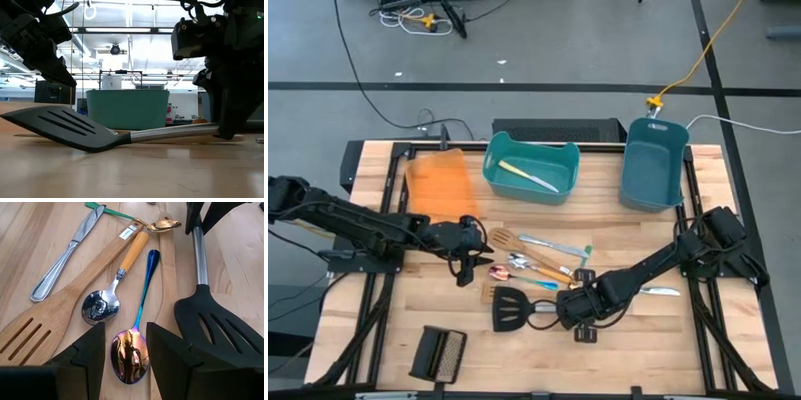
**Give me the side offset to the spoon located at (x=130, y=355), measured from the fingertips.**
Right by 1cm.

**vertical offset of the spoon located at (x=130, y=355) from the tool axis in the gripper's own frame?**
Down by 6cm.

